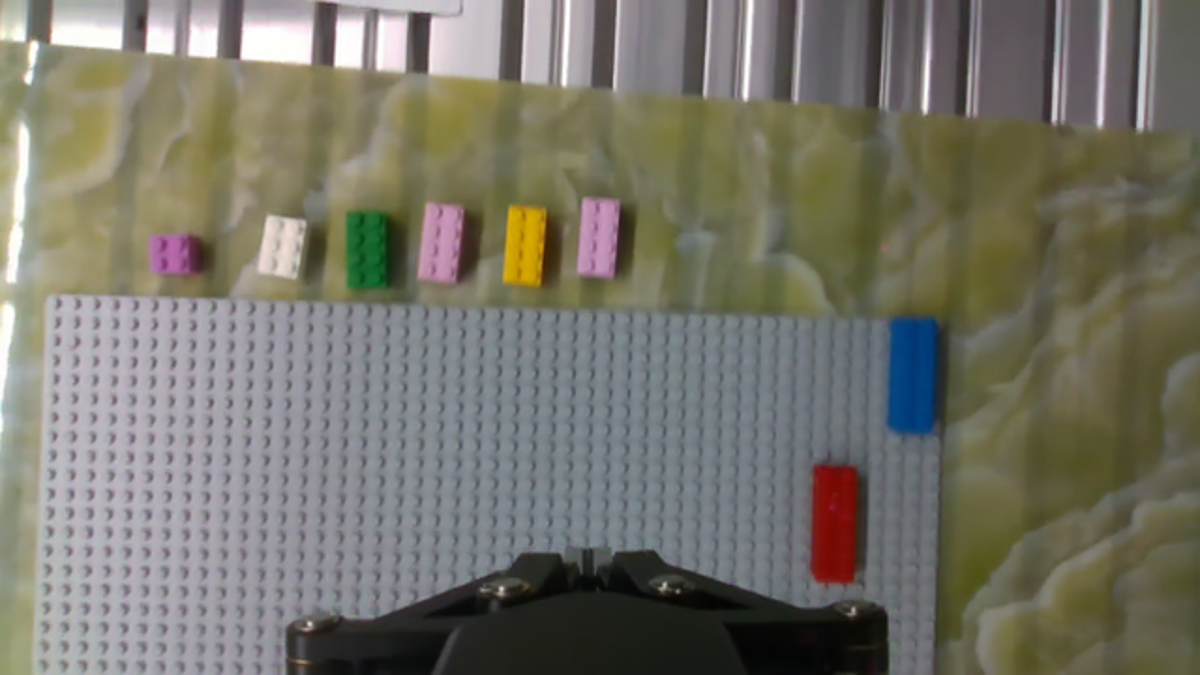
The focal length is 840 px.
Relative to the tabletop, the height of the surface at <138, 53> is 0.0 centimetres.
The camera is 36.6 centimetres above the tabletop.
